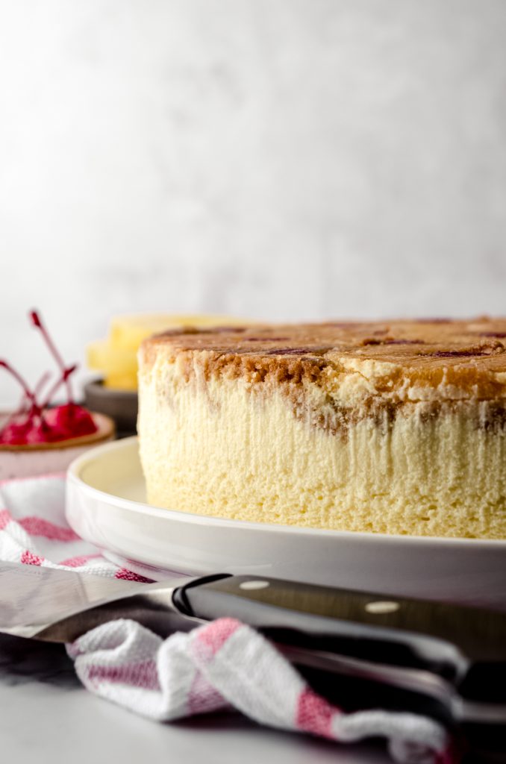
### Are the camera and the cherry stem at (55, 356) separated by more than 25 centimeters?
yes

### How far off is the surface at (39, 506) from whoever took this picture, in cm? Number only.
51.2

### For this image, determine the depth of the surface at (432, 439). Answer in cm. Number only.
42.1

